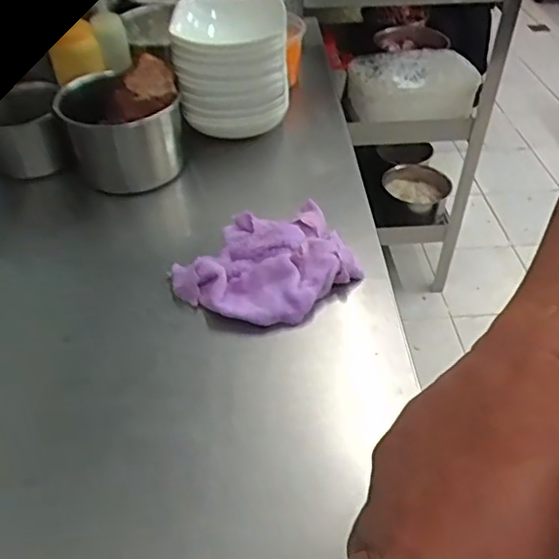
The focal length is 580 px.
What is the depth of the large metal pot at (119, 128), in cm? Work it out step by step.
Opposite edges: (52, 107), (180, 107)
Actual span ≈ 15.6 cm
Span in the image = 180 − 52 = 128 px
Distance = focal length × actual span / span in the image = 580 × 15.6 / 128 = 70.7 cm
